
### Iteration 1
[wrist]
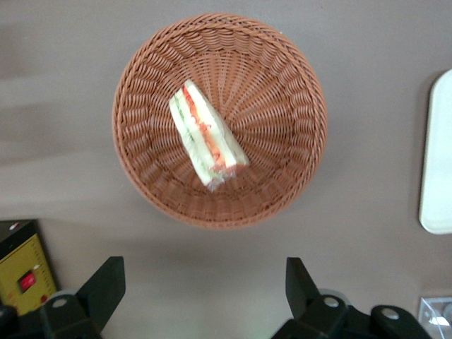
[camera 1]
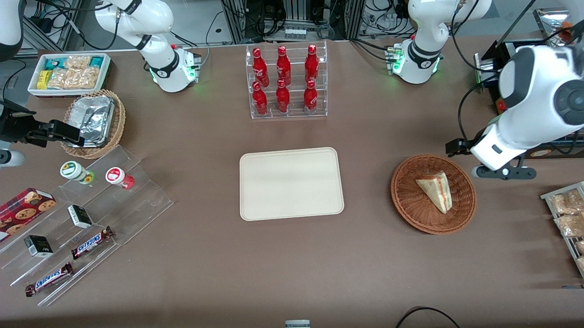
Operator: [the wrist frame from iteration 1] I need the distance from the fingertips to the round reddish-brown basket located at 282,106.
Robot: 11.5 inches
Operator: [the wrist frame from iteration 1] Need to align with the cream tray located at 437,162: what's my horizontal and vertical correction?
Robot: 13.6 inches right; 0.9 inches up

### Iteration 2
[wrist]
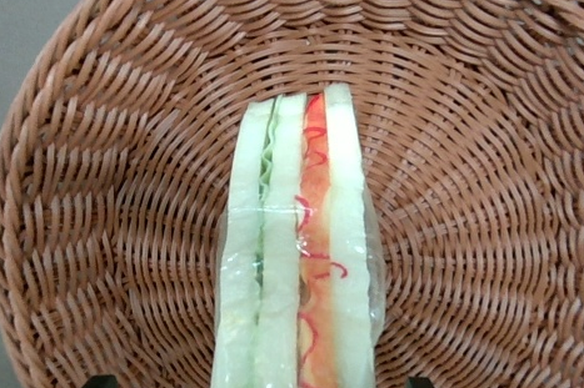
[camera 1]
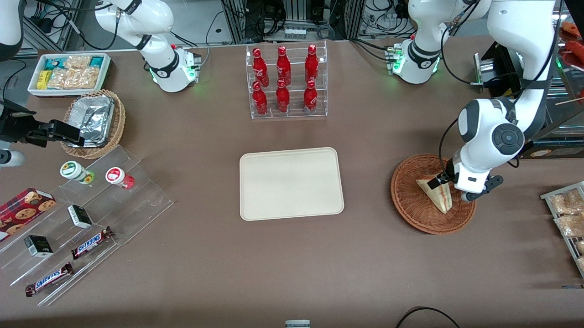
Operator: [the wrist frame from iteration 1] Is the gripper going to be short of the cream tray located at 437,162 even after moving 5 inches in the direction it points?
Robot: yes
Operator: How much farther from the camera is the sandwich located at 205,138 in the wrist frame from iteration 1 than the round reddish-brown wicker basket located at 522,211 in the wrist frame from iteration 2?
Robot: 4.0 inches
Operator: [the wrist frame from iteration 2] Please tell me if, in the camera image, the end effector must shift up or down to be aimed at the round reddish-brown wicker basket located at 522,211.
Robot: up
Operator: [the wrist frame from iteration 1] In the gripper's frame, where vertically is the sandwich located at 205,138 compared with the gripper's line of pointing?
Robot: 2.6 inches up
